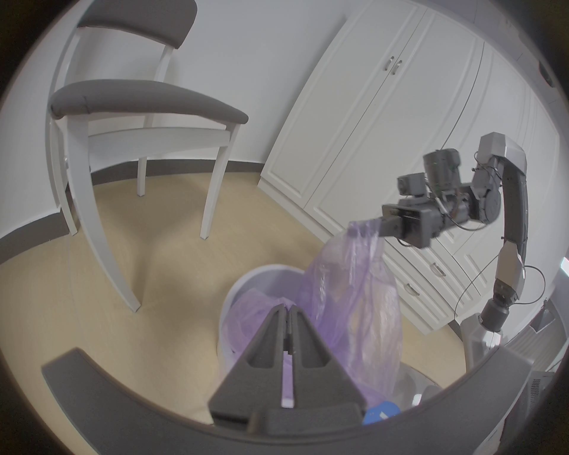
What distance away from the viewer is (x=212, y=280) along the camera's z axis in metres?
0.43

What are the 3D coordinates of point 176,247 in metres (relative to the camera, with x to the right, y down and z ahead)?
(-0.359, 0.063, 0.447)

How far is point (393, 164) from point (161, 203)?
106.0 cm

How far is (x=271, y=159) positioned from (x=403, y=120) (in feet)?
2.58

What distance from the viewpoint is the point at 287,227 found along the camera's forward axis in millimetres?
863

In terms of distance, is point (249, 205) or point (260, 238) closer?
point (260, 238)

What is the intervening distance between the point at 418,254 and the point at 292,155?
889 mm

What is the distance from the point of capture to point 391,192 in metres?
0.63

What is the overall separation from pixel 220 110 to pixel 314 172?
683 mm

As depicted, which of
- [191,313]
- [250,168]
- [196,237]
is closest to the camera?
[191,313]

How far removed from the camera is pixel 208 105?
18.2cm

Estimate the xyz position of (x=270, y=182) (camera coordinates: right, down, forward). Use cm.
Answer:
(-8.9, -31.0, 100.8)

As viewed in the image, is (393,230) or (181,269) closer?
(393,230)

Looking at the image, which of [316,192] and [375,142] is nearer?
[375,142]

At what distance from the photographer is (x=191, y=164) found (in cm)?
77.9

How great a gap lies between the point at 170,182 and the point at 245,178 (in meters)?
0.55

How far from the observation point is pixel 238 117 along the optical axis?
0.27m

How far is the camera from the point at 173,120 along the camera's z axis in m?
0.53

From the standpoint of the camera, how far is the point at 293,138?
2.733 feet

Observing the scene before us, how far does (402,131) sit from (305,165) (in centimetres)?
54.3

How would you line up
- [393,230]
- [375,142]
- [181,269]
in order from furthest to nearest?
[375,142]
[181,269]
[393,230]

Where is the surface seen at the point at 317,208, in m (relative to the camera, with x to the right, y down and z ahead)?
(0.196, -0.116, 0.876)

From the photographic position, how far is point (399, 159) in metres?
0.57
